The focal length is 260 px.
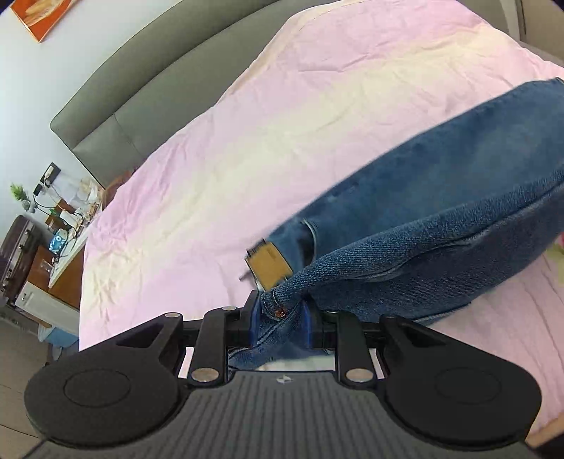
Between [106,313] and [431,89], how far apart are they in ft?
2.983

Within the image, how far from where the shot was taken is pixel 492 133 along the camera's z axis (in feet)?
0.994

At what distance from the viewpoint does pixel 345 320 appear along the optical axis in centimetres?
9.5

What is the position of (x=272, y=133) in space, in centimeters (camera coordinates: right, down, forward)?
(-3.0, -22.7, 55.9)

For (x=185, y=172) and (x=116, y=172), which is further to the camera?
(x=116, y=172)

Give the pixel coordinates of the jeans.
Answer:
[423, 198]

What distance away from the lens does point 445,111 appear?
37.3cm

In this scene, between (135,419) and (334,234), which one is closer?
(135,419)

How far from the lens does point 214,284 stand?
1.411 ft

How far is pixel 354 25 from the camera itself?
63.7cm

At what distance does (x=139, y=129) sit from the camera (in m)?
0.995

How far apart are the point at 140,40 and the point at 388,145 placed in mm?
1116

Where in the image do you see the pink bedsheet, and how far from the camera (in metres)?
(212, 159), 0.635 metres

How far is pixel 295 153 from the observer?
0.484 meters

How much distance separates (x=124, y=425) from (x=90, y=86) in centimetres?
139.6

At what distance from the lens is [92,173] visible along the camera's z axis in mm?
1070

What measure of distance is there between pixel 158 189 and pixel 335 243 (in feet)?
1.925

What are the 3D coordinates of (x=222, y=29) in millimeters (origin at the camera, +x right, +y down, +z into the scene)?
(-264, -862, 826)

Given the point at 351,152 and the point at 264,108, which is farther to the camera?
the point at 264,108
